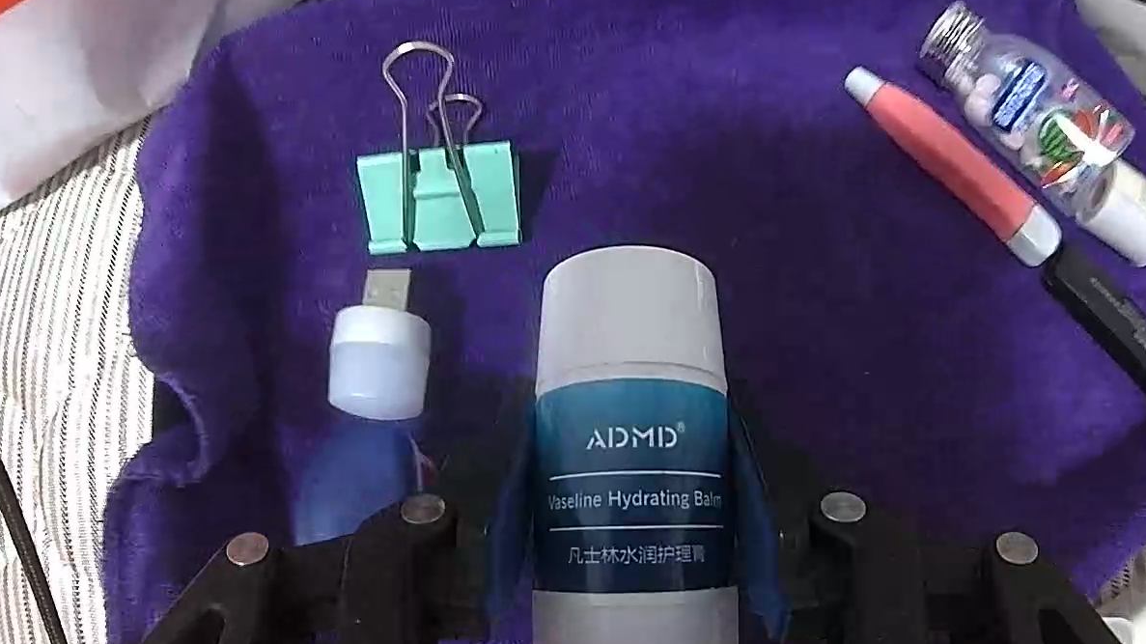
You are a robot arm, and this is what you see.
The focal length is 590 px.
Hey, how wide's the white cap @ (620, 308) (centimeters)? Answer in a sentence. The estimated width of the white cap @ (620, 308) is 3.2cm.
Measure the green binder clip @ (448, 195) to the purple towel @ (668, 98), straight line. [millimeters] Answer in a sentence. As the crow flies, the green binder clip @ (448, 195) to the purple towel @ (668, 98) is 76mm.
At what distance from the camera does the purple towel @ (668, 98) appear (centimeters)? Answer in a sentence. The camera sees the purple towel @ (668, 98) at a depth of 18.1cm.
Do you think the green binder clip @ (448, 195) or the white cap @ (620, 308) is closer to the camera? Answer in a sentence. Between the white cap @ (620, 308) and the green binder clip @ (448, 195), the nearer to the camera turns out to be the white cap.
